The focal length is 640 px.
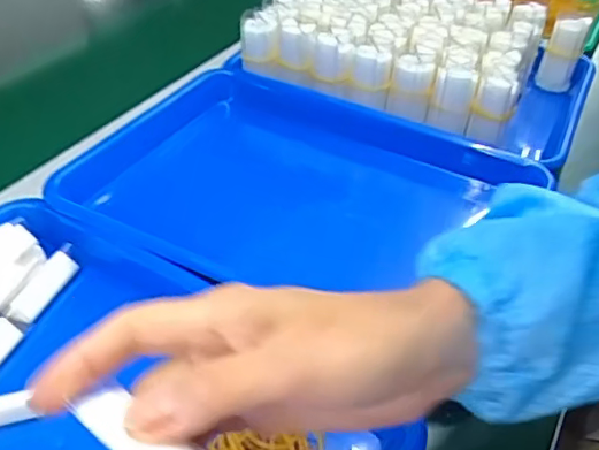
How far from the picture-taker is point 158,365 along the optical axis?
257 millimetres

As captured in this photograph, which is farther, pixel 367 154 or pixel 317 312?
pixel 367 154

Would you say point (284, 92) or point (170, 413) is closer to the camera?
point (170, 413)

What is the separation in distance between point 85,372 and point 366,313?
11.1 cm

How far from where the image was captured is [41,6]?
5.370ft

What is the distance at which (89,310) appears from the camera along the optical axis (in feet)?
1.39

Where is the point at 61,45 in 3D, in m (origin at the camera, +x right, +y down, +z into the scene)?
(-0.632, -0.470, 1.769)

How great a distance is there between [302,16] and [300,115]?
0.306 ft

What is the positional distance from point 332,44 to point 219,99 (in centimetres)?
11.4

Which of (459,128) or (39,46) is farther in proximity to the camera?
(39,46)

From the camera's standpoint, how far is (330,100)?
1.883 ft

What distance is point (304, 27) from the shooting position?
1.921 feet

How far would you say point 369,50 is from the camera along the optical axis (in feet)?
1.87

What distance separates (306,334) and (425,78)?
38.3cm

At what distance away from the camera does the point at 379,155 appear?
1.886 ft

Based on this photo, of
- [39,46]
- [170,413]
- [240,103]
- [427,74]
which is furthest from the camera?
[39,46]

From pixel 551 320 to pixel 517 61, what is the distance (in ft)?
1.21

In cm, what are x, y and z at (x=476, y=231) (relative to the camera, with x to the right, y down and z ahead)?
(7.7, 0.4, 28.0)

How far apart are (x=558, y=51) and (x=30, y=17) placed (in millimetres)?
1421

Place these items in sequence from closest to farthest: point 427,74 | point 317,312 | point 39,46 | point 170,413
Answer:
point 170,413
point 317,312
point 427,74
point 39,46

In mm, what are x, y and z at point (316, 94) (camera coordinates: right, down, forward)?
(15, -112, 576)

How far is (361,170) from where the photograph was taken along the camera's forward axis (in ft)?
1.95

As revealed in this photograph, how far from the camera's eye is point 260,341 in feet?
0.79
